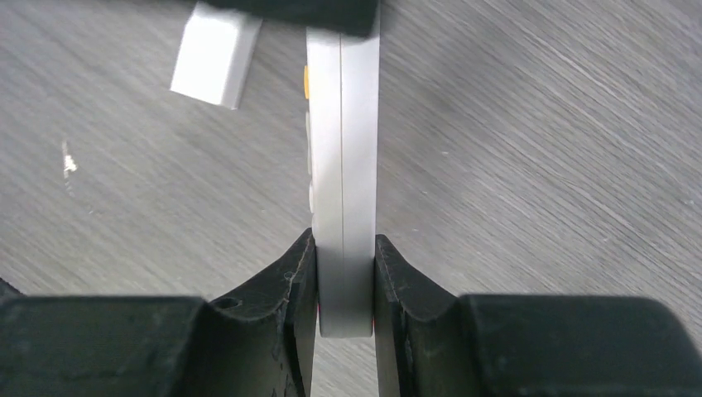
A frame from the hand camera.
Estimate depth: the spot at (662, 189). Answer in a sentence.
The range from the camera to the spot at (662, 189) is 20 centimetres.
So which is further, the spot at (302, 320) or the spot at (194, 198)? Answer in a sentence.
Seen from the camera, of the spot at (302, 320) and the spot at (194, 198) the further one is the spot at (194, 198).
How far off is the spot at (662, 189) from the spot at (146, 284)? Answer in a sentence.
The 3D distance between the spot at (146, 284) and the spot at (662, 189) comes to 32 centimetres.
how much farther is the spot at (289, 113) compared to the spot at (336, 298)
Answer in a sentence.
In this image, the spot at (289, 113) is behind the spot at (336, 298) by roughly 9 centimetres.
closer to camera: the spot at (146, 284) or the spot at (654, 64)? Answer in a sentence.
Measured from the camera, the closer of the spot at (146, 284) and the spot at (654, 64) is the spot at (654, 64).
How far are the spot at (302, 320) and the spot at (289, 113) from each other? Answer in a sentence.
Measured point to point, the spot at (302, 320) and the spot at (289, 113) are 15 centimetres apart.
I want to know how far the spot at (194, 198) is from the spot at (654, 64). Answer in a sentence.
The spot at (654, 64) lies at a distance from the spot at (194, 198) of about 28 centimetres.
